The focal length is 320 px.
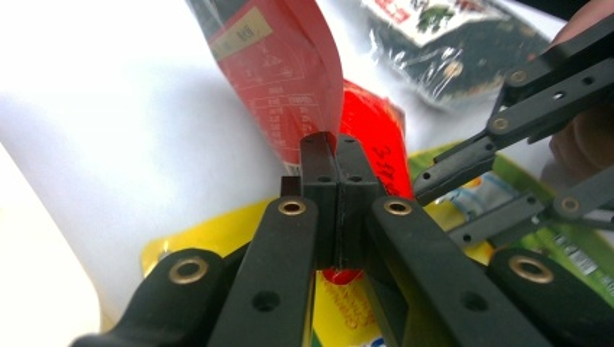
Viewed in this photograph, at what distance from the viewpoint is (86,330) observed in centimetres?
12.0

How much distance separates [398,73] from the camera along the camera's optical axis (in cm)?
26.4

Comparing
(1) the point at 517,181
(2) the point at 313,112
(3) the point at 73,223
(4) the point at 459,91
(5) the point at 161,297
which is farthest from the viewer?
(4) the point at 459,91

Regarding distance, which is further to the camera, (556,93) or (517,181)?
(517,181)

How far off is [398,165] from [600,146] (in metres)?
0.096

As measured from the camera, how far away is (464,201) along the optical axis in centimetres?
16.3

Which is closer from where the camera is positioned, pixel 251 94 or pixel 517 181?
pixel 251 94

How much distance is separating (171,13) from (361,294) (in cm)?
28.4

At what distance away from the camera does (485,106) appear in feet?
0.822

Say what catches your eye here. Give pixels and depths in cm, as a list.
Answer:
- red packet [290,80]: 11.9 cm

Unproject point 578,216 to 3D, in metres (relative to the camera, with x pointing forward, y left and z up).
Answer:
(0.113, -0.098, -0.015)

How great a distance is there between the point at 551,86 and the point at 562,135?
0.159 feet

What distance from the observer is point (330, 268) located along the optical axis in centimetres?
9.3

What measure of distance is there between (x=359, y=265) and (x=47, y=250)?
0.456 ft

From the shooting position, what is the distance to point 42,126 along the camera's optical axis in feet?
0.601

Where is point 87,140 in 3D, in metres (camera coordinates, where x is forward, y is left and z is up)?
(0.181, 0.127, 0.019)

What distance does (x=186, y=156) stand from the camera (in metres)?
0.183

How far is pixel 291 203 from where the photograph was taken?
0.265 feet
